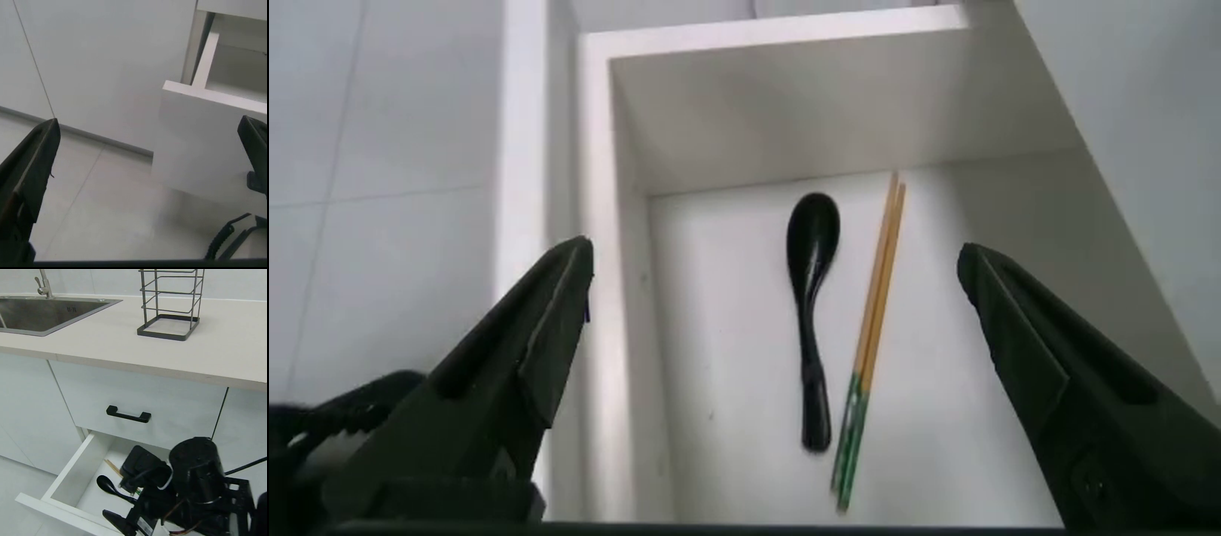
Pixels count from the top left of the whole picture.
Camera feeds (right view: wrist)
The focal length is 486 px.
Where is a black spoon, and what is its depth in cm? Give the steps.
Pixel: (811, 299)
Endpoints: (814, 191), (814, 451)
Apparent span = 451 - 191 = 260 px
True span ≈ 17.5 cm
Depth = focal length · true span / apparent span = 486 · 17.5 / 260 = 32.7 cm
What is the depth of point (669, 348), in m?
0.32
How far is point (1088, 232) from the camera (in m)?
0.38
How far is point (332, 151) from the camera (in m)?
0.84
